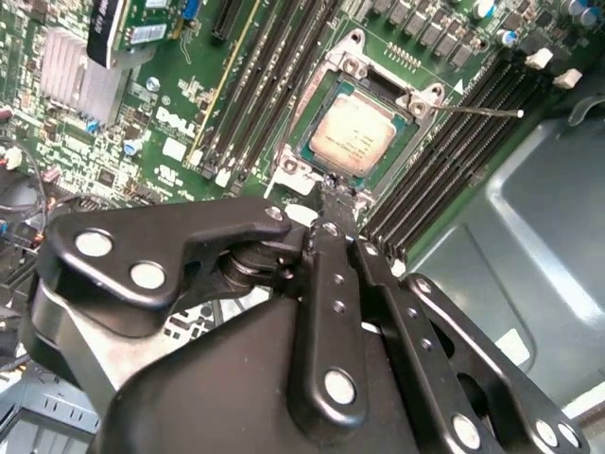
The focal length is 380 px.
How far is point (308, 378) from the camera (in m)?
0.06
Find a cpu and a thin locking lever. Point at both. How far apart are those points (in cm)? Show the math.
Cpu: pixel (352, 136), depth ≈ 22.7 cm
Thin locking lever: pixel (481, 111), depth ≈ 17.2 cm
Difference in the image plane ≈ 5.3 cm
Depth difference = 22.7 - 17.2 = 5.5 cm
Distance = √(difference in the image plane² + depth difference²) = √(5.3² + 5.5²) = 7.6 cm
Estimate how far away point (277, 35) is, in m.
0.21
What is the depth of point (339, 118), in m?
0.22
